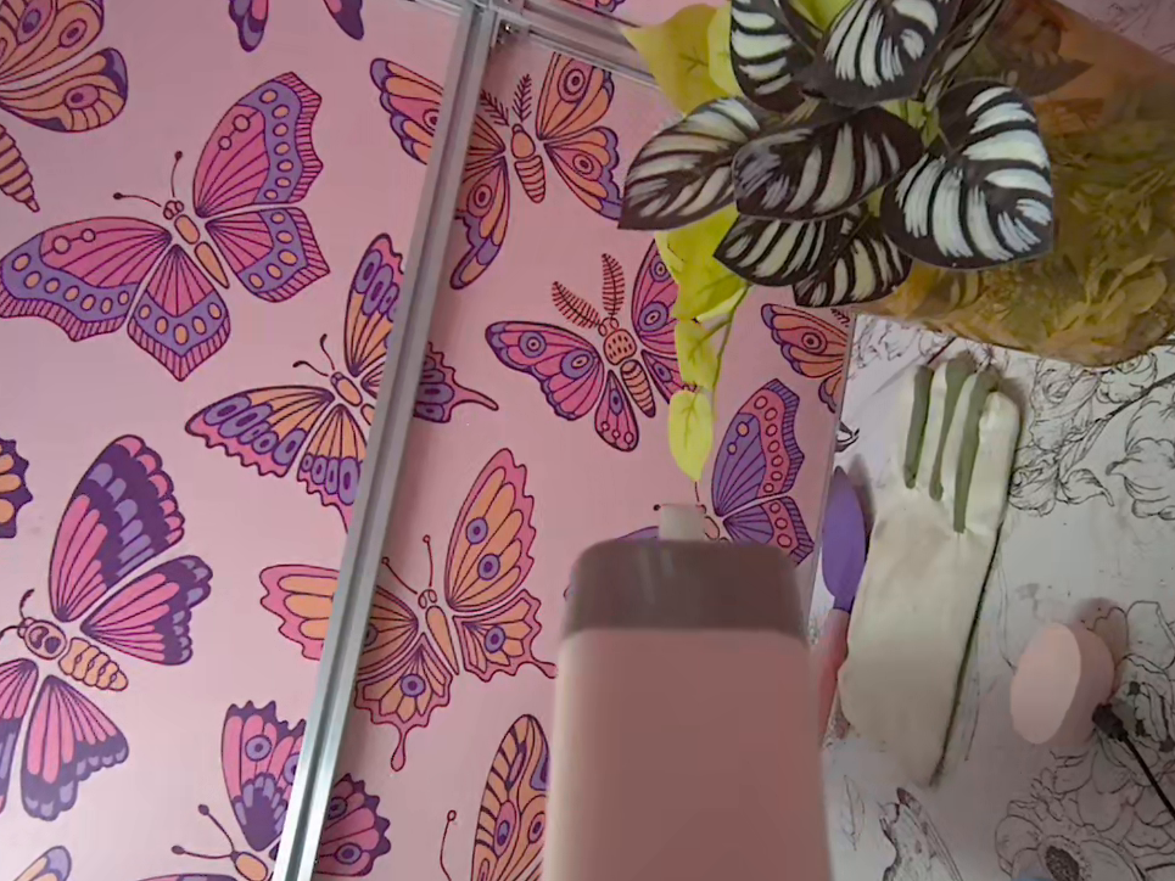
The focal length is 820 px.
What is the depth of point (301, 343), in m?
0.718
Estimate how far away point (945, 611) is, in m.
0.526
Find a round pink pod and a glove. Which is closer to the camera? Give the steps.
Round pink pod: at (1061, 684), depth ≈ 39.8 cm
Glove: at (939, 506), depth ≈ 55.1 cm
Compare the depths: 39.8 < 55.1
Closer: round pink pod
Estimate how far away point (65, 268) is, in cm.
67.6
